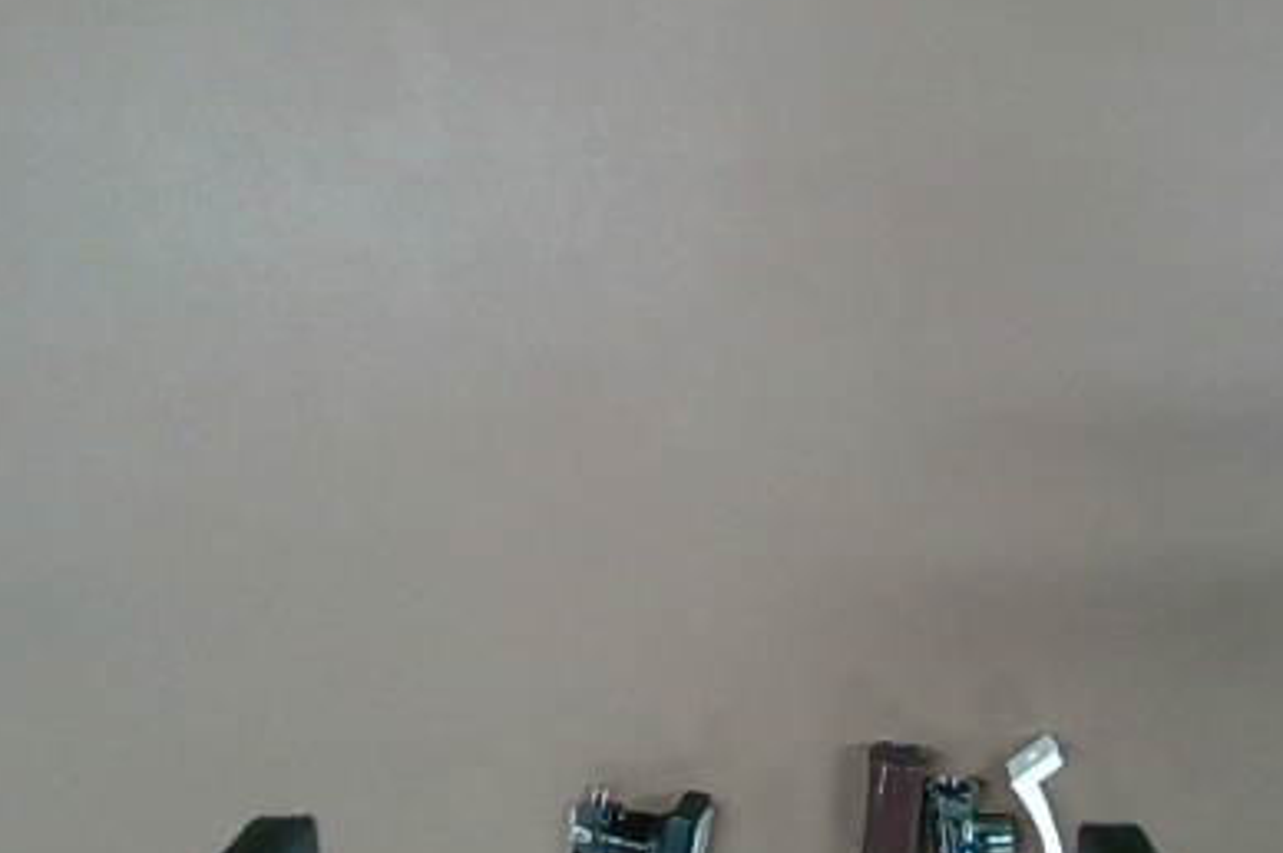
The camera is 0.601 m above the work surface.
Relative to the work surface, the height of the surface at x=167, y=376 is 0.000 m.
